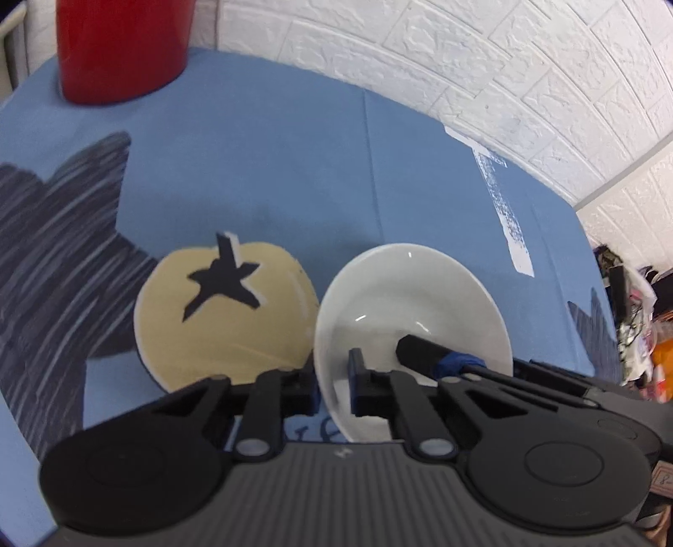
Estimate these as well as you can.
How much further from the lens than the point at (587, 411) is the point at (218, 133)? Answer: About 10.6 cm
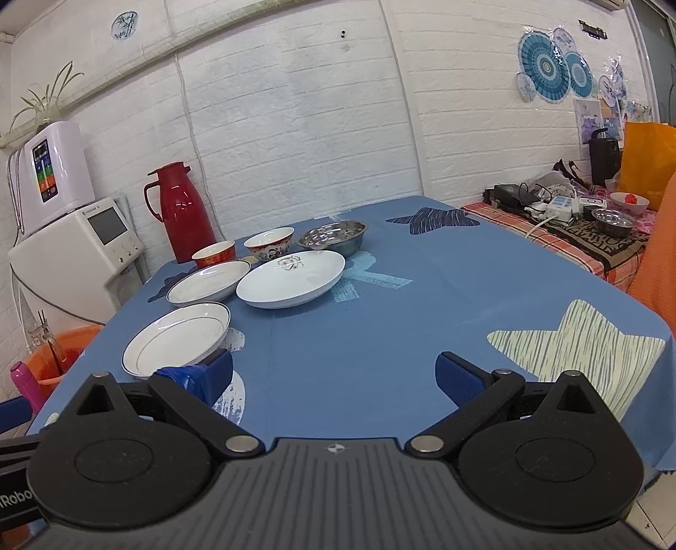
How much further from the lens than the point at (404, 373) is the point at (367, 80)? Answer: About 54.7 cm
